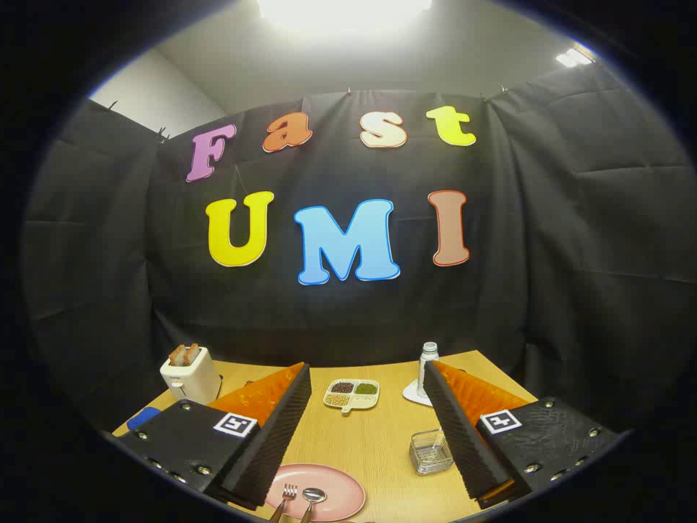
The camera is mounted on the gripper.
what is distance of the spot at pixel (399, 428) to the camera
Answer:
Roughly 0.304 meters
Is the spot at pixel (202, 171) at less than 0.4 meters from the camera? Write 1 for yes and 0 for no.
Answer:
0
